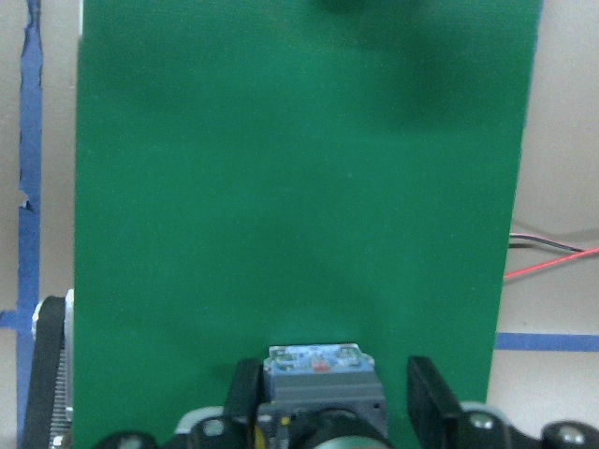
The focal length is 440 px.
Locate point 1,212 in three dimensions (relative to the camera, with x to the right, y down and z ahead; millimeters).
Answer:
(-145, -6, 209)

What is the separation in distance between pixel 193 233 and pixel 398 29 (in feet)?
0.317

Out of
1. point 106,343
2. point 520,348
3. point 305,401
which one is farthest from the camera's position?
point 520,348

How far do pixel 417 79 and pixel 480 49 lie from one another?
24 mm

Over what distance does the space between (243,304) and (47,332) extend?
89 mm

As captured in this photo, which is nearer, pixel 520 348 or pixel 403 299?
pixel 403 299

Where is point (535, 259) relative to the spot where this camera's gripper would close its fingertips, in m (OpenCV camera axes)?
(0.117, -0.038, 0.078)

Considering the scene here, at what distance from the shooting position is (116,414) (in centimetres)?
15.3

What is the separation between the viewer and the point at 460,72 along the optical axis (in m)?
0.147

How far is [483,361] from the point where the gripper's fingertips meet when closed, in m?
0.056

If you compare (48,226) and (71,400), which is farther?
(48,226)

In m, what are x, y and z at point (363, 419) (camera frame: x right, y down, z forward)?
(0.018, 0.058, 0.129)

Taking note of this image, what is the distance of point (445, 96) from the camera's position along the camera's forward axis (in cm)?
14.8

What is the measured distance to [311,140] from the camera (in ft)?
0.482

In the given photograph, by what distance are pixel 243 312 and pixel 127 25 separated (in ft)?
0.331

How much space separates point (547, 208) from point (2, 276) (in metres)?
0.283

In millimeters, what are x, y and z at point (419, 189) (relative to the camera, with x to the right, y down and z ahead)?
(41, -12, 152)

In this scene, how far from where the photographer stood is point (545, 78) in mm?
226

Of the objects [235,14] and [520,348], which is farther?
[520,348]

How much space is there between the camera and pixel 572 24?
0.732 ft

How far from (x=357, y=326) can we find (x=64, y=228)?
0.497 feet

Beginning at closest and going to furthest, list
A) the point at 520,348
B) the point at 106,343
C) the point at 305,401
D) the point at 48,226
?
the point at 305,401 → the point at 106,343 → the point at 48,226 → the point at 520,348

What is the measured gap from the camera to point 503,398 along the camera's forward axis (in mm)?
248

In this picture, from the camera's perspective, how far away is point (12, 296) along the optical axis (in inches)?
8.44

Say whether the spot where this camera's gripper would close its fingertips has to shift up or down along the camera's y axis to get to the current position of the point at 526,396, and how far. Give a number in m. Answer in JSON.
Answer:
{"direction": "down", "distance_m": 0.041}

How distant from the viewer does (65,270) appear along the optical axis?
0.706 ft

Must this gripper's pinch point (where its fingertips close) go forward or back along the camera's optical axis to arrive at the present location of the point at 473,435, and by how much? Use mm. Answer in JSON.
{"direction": "back", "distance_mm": 57}
